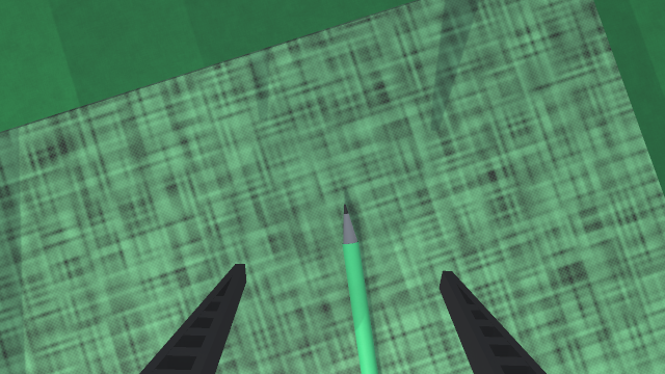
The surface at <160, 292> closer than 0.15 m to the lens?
Nope.

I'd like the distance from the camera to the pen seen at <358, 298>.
20.2 cm.

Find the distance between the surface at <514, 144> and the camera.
21.7 cm.

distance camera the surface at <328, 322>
21.2 cm.

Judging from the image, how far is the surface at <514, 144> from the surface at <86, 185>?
27.7 cm.

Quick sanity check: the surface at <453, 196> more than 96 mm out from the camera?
Yep.

